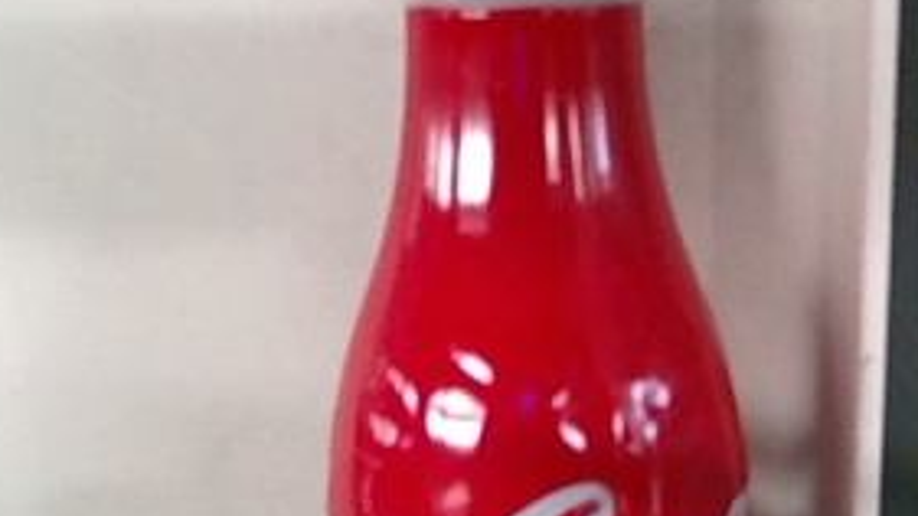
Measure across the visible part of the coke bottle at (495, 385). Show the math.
Physical size ≈ 4.6 cm
Endpoints: (344, 385), (730, 385)
Size in the image = 730 − 344 = 386 px
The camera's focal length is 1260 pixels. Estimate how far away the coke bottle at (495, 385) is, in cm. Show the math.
Depth = focal length × physical size ÷ size in the image = 1260 × 4.6 ÷ 386 = 15.0 cm
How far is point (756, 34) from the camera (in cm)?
17.4
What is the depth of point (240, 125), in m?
0.19
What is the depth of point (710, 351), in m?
0.15
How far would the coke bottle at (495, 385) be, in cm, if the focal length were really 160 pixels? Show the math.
Depth = focal length × physical size ÷ size in the image = 160 × 4.6 ÷ 386 = 1.9 cm
